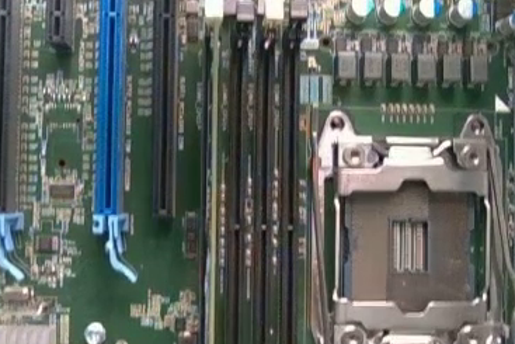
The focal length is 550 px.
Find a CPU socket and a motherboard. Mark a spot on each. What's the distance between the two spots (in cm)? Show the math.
CPU socket: at (407, 237), depth ~ 21.5 cm
Motherboard: at (155, 135), depth ~ 21.3 cm
Offset across the image ~ 10.6 cm
Depth offset = 21.5 - 21.3 = 0.2 cm
Total distance = sqrt(offset across the image**2 + depth offset**2) = sqrt(10.6**2 + 0.2**2) = 10.6 cm
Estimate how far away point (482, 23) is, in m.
0.221
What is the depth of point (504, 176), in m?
0.220
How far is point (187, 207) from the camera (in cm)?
21.6
